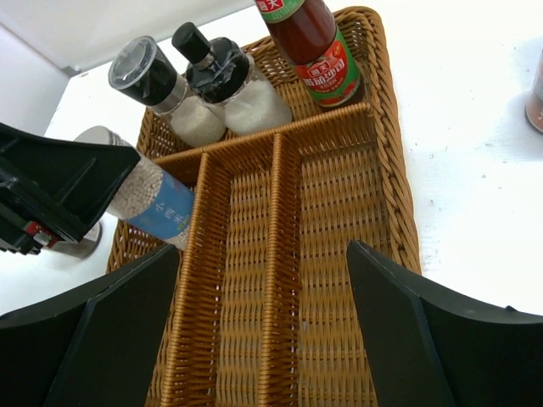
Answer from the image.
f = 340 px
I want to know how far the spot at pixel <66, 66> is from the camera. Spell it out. seventy-seven centimetres
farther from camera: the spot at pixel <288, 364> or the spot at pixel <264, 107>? the spot at pixel <264, 107>
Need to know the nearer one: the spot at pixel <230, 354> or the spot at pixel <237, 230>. the spot at pixel <230, 354>
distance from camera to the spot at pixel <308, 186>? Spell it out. thirty-three centimetres
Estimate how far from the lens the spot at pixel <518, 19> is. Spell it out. thirty-one centimetres
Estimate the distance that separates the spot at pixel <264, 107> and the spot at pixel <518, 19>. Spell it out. twenty-five centimetres
